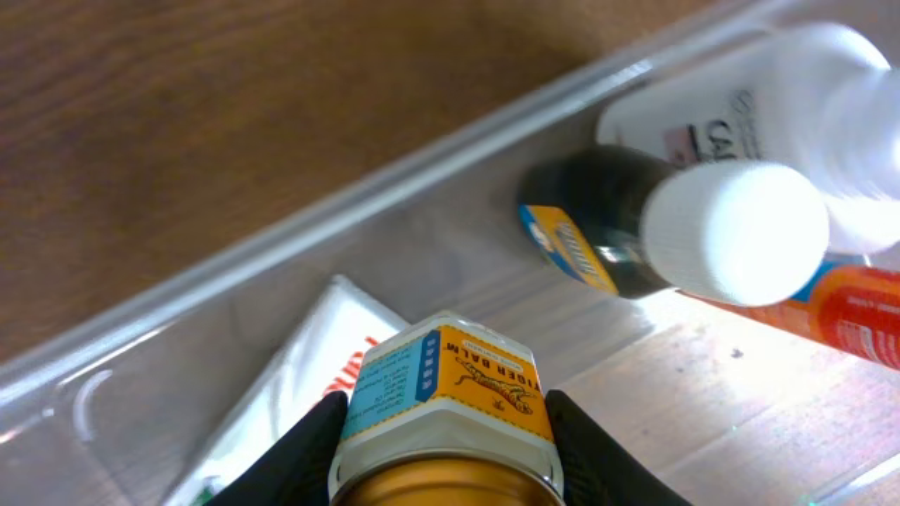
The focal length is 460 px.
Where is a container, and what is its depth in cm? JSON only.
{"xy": [447, 408], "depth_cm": 7.3}
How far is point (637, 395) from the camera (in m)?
0.23
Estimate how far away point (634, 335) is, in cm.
22.0
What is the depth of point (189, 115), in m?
0.18
